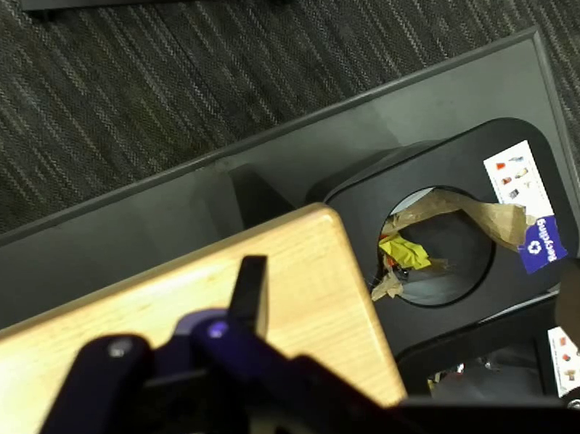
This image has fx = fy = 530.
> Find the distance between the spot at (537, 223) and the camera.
The camera is separated from the spot at (537, 223) by 84.2 cm.
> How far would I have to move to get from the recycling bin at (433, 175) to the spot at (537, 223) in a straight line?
The estimated distance from the spot at (537, 223) to the recycling bin at (433, 175) is 19.6 cm.
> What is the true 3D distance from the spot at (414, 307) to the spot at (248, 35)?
A string stretched from the spot at (414, 307) to the spot at (248, 35) would measure 77.9 cm.
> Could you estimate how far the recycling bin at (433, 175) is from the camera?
Relative to the camera, the recycling bin at (433, 175) sits at a depth of 81.0 cm.
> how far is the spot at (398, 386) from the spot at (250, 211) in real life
In the real scene, the spot at (250, 211) and the spot at (398, 386) are separated by 100.7 cm, point to point.
